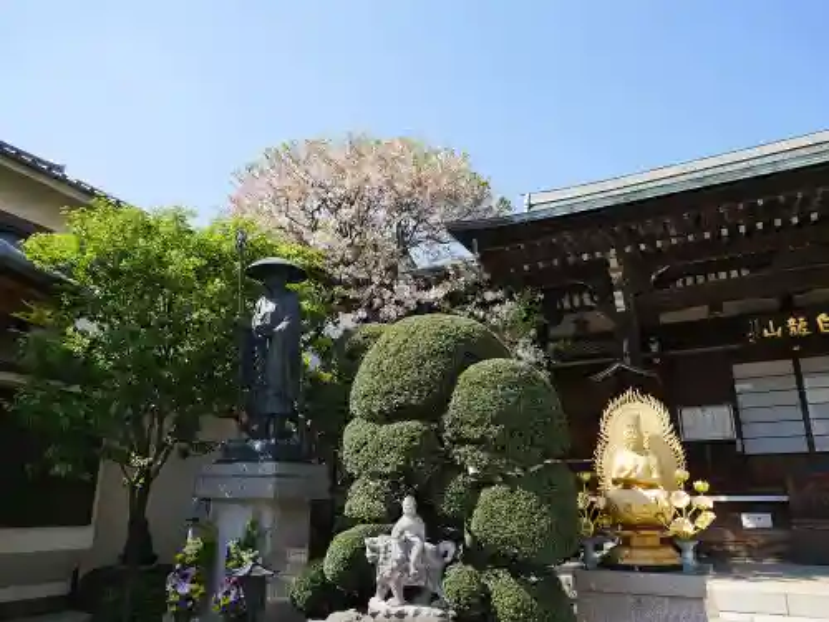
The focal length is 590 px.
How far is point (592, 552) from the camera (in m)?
6.719
